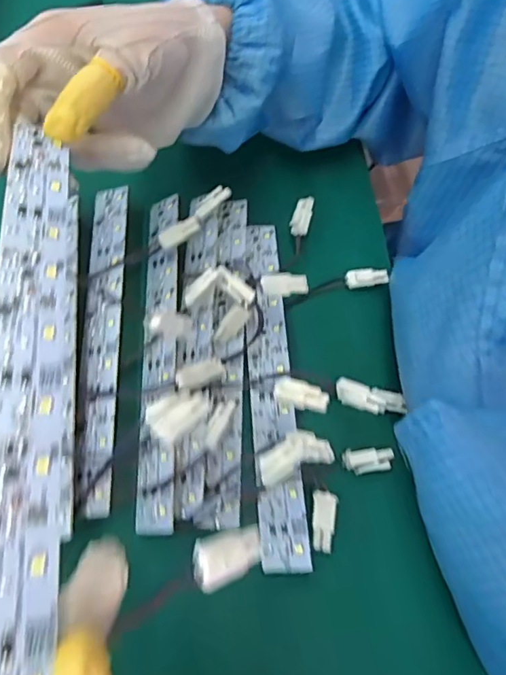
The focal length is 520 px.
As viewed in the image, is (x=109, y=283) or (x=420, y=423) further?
(x=109, y=283)

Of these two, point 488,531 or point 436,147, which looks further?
point 436,147

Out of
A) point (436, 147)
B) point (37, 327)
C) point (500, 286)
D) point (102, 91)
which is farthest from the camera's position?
point (436, 147)

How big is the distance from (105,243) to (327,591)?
9.00 inches

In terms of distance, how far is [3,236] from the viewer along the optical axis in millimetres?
173

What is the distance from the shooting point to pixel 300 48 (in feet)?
0.954

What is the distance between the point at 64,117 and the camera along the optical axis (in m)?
0.194

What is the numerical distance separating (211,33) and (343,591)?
0.295m

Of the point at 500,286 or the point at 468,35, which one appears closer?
the point at 500,286

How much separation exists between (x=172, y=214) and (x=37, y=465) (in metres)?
0.212

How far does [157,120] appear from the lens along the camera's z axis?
0.248 metres

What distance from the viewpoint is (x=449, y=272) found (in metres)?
0.256

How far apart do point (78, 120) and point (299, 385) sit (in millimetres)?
163

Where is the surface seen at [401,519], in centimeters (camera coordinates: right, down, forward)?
(7.7, 9.2, 32.7)

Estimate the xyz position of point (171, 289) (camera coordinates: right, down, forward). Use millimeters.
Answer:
(-51, -31, 311)

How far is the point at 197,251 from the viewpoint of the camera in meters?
0.332

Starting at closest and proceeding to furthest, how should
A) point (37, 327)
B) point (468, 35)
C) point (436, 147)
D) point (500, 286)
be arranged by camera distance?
point (37, 327) < point (500, 286) < point (468, 35) < point (436, 147)

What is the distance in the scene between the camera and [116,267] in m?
0.312

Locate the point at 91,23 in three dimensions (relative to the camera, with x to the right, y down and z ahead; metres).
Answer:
(-0.072, -0.139, 0.198)

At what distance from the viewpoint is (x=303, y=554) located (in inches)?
11.46

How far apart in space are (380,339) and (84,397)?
0.196m

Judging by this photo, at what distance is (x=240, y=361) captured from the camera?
1.014ft

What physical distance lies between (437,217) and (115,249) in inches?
8.65
